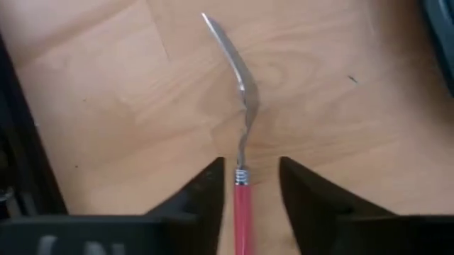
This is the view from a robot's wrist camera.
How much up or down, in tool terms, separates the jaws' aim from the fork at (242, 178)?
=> 2cm down
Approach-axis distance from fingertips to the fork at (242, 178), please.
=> approx. 3cm
